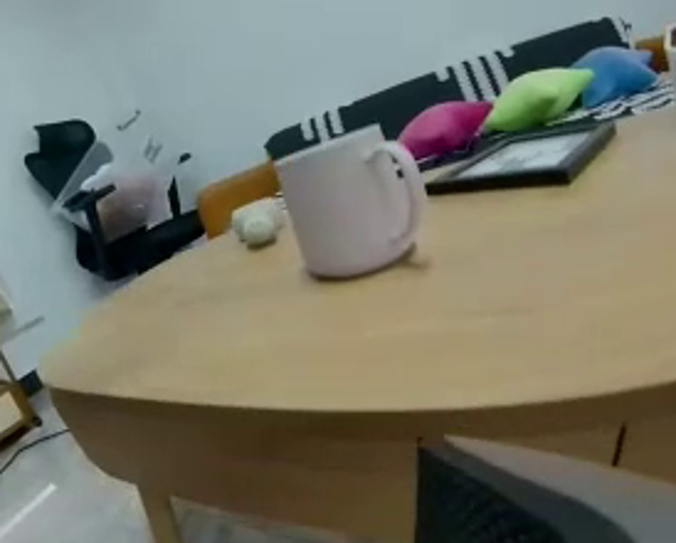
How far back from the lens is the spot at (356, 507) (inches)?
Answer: 6.6 inches
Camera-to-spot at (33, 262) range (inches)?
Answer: 47.9 inches
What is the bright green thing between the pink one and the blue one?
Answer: A cushion
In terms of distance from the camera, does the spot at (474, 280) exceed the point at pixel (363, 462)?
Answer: yes
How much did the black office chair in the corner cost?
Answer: I can't tell the chair's price from what I see.
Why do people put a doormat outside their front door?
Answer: So that people can wipe dirt and water off their shoes before coming inside.
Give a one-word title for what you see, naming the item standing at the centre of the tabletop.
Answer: Mug
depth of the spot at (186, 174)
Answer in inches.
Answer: 73.5 inches
